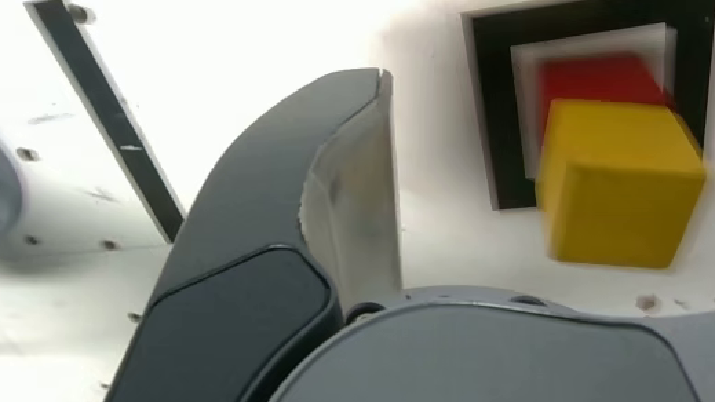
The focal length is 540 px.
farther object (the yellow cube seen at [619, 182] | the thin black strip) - the thin black strip
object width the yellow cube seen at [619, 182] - 53 mm
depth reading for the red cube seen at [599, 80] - 205 mm
